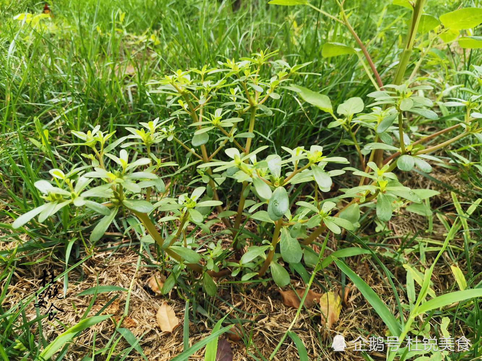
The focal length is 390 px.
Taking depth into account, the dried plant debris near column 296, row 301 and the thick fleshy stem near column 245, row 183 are 10 cm apart.
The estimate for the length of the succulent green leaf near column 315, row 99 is 4 cm.
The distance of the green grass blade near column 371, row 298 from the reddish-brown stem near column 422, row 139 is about 11 cm.
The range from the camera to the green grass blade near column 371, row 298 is 25 cm.
